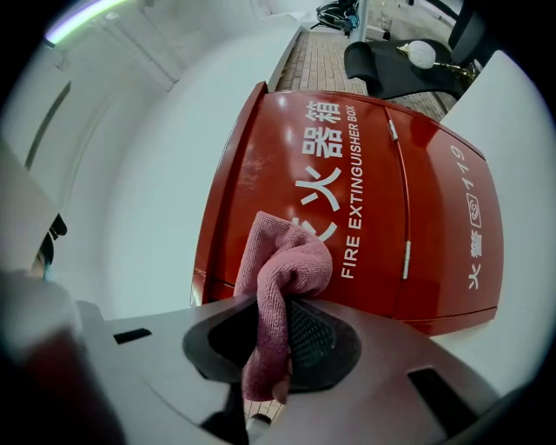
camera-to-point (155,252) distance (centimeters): 21
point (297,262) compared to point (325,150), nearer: point (297,262)
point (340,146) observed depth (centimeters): 12
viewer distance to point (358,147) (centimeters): 11
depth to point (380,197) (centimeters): 10
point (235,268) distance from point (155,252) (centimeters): 22
